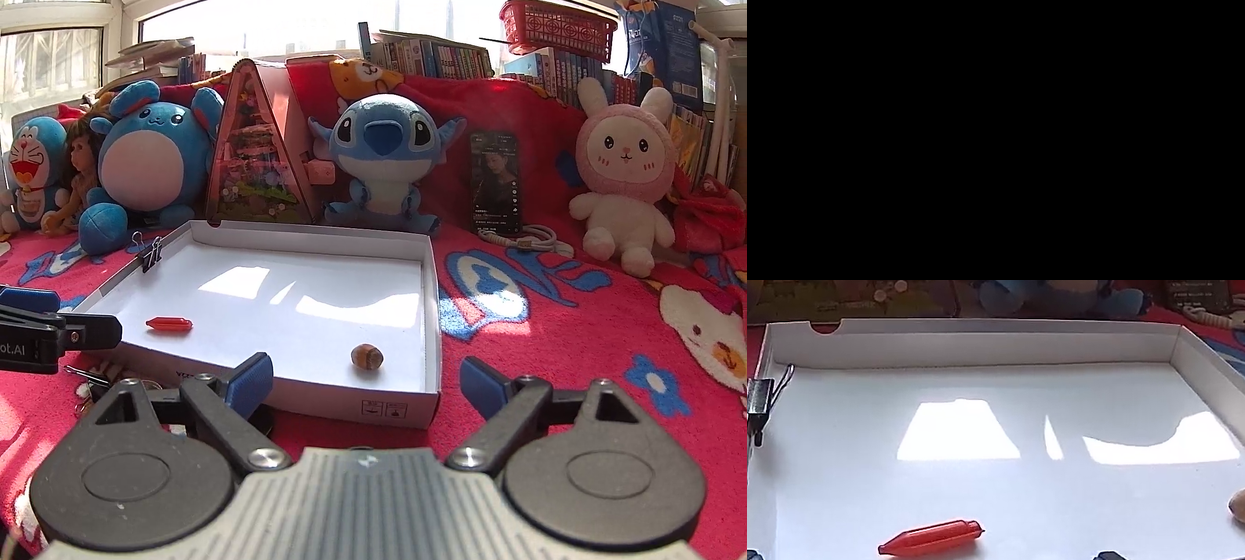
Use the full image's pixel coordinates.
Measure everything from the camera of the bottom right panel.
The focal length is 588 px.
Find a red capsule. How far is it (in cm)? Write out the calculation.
Pixel: (931, 539)
Endpoints: (878, 552), (982, 529)
Apparent size = √((982 − 878)² + (552 − 529)²) = 107 px
True size ≈ 4.7 cm
Depth = focal length × true size / apparent size = 588 × 4.7 / 107 = 25.8 cm
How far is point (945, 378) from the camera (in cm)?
37.7
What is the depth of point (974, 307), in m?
0.482
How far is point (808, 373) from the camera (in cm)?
37.0
